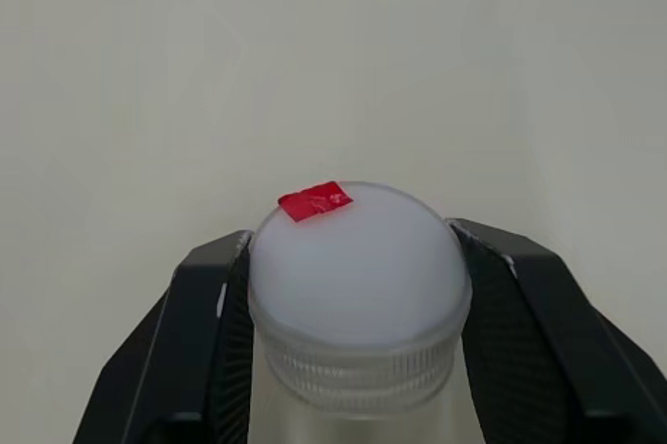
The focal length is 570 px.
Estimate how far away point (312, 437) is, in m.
0.104
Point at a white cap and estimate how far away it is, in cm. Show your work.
Position in the image: (358, 288)
Edge pixels: (262, 335), (464, 264)
Span in the image = √((464 − 262)² + (335 − 264)²) = 214 px
True span ≈ 3.2 cm
Distance = focal length × true span ÷ span in the image = 570 × 3.2 ÷ 214 = 8.5 cm
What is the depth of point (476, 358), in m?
0.083
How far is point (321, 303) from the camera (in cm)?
7.9
